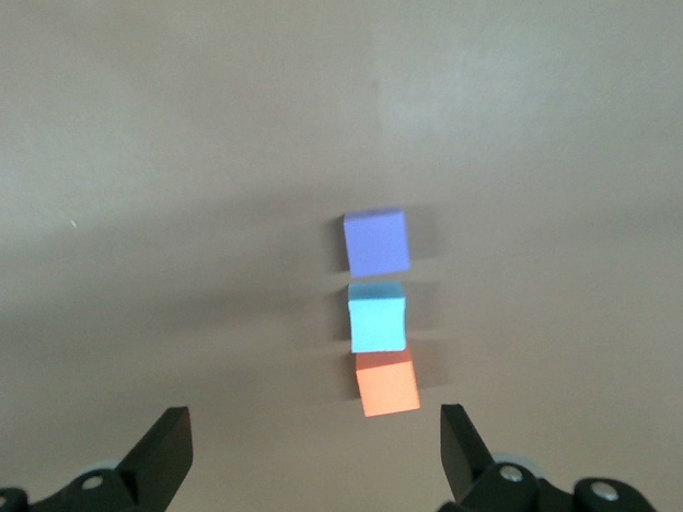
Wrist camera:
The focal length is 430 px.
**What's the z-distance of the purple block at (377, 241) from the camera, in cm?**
Estimated at 42.8 cm.

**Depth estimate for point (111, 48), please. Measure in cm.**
About 44.1 cm from the camera.

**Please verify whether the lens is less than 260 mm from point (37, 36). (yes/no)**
no

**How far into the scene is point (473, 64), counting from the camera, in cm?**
43.4 cm, roughly.

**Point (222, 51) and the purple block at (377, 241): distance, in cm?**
Looks like 25.3 cm.

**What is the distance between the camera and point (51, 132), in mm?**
465 mm, roughly.

